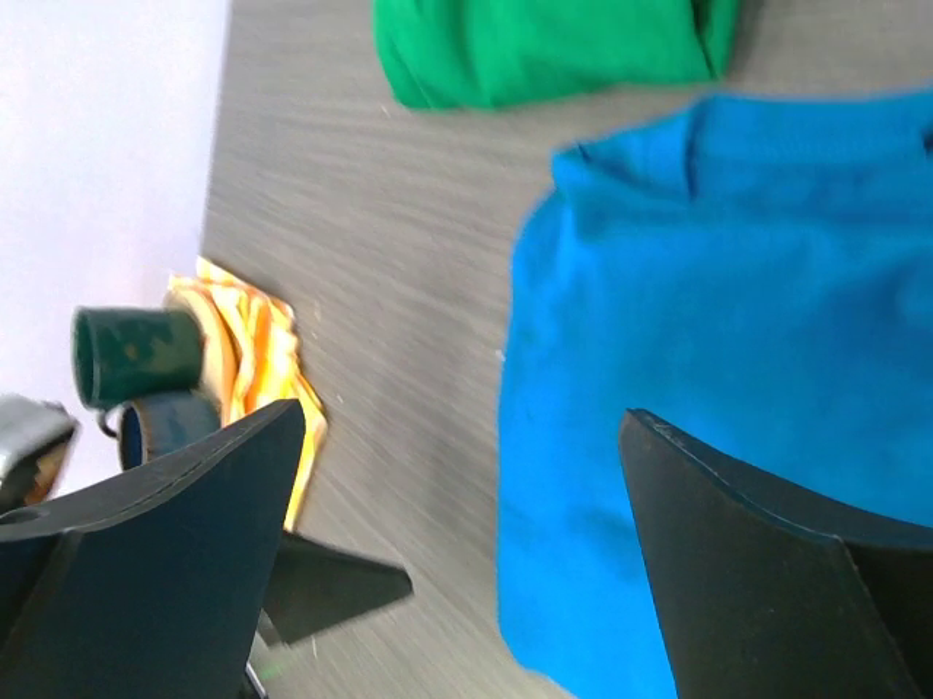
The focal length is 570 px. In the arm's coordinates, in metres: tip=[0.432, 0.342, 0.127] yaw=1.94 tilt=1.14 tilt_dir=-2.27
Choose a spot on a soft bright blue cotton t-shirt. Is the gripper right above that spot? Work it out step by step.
Soft bright blue cotton t-shirt: pixel (723, 265)
Going straight down, the gripper lands at: (609, 408)
Offset right in the picture: about 0.036 m
Offset up in the picture: about 0.047 m
Picture right, in the arm's axes = (cos(yaw), sin(yaw)) = (cos(1.94), sin(1.94)) = (-0.361, 0.933)
Picture up, in the arm's axes = (-sin(yaw), cos(yaw)) = (-0.933, -0.361)
Move = offset right * picture right + offset up * picture up = 0.036 * (-0.361, 0.933) + 0.047 * (-0.933, -0.361) = (-0.057, 0.017) m
Goal = tip + move = (0.432, 0.342) + (-0.057, 0.017) = (0.375, 0.359) m
Distance to move = sqrt((-0.057)^2 + 0.017^2) = 0.059 m
Lined up (within 0.02 m)? 0.059 >= 0.02, so no
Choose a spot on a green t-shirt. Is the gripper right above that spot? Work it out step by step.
Green t-shirt: pixel (487, 54)
Going straight down, the gripper lands at: (609, 408)
Offset right in the picture: about -0.052 m
Offset up in the picture: about 0.146 m
Picture right, in the arm's axes = (cos(yaw), sin(yaw)) = (cos(1.94), sin(1.94)) = (-0.361, 0.933)
Picture up, in the arm's axes = (-sin(yaw), cos(yaw)) = (-0.933, -0.361)
Move = offset right * picture right + offset up * picture up = -0.052 * (-0.361, 0.933) + 0.146 * (-0.933, -0.361) = (-0.117, -0.101) m
Goal = tip + move = (0.432, 0.342) + (-0.117, -0.101) = (0.315, 0.241) m
Distance to move = sqrt((-0.117)^2 + (-0.101)^2) = 0.155 m
Lined up (within 0.02 m)? 0.155 >= 0.02, so no
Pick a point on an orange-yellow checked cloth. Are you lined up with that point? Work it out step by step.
Orange-yellow checked cloth: pixel (248, 326)
Going straight down, the gripper lands at: (609, 408)
Offset right in the picture: about -0.319 m
Offset up in the picture: about 0.046 m
Picture right, in the arm's axes = (cos(yaw), sin(yaw)) = (cos(1.94), sin(1.94)) = (-0.361, 0.933)
Picture up, in the arm's axes = (-sin(yaw), cos(yaw)) = (-0.933, -0.361)
Move = offset right * picture right + offset up * picture up = -0.319 * (-0.361, 0.933) + 0.046 * (-0.933, -0.361) = (0.072, -0.314) m
Goal = tip + move = (0.432, 0.342) + (0.072, -0.314) = (0.504, 0.028) m
Distance to move = sqrt(0.072^2 + (-0.314)^2) = 0.322 m
Lined up (within 0.02 m)? 0.322 >= 0.02, so no
